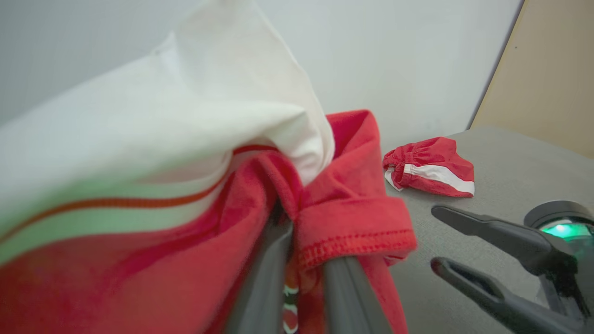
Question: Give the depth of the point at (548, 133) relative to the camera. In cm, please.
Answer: 116.4

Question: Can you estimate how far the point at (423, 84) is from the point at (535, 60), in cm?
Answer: 72.8

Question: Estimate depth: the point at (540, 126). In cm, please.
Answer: 118.9

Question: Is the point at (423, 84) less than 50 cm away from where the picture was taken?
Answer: No

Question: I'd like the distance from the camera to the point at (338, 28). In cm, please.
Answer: 66.0

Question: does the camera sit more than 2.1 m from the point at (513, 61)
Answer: No

